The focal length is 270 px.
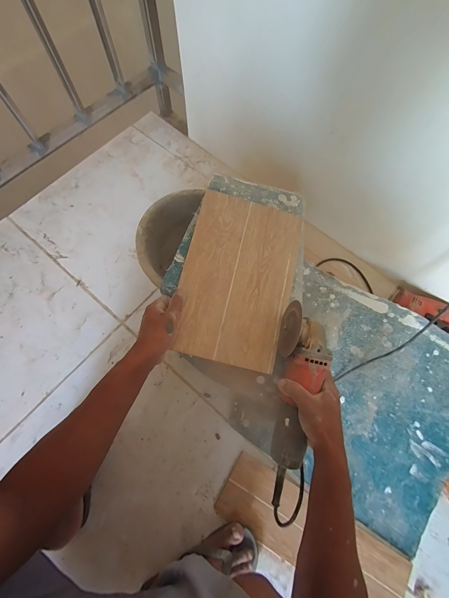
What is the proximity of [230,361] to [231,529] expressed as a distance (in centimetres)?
35.4

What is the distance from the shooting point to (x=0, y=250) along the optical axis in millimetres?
759

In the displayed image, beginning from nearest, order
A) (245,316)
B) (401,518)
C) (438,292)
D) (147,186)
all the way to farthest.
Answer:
(245,316), (401,518), (438,292), (147,186)

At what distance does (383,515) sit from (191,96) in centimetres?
117.3

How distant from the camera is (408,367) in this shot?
2.060ft

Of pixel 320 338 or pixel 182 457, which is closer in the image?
pixel 320 338

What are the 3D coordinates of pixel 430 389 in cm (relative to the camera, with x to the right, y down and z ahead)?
(47.7, 21.1, 61.5)

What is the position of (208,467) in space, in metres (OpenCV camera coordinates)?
(-0.036, 0.381, 0.597)

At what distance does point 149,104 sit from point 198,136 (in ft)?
0.773

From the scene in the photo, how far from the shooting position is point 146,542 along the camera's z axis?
1.808ft

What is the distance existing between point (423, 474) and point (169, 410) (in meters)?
0.589

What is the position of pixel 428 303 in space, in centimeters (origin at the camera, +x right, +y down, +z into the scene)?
(52.9, 1.3, 68.8)

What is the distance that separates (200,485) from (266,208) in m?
0.621

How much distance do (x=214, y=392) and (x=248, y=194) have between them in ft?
1.541

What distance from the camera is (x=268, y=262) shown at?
0.534 metres

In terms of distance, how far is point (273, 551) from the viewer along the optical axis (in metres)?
0.551

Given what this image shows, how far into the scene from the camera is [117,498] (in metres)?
0.579

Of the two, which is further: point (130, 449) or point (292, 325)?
point (130, 449)

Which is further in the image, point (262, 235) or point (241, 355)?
point (262, 235)

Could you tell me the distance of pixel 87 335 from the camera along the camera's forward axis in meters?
0.687

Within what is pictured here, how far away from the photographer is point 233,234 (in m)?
0.539

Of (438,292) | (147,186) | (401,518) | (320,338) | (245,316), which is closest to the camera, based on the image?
(320,338)

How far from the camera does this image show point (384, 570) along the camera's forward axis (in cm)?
54.7
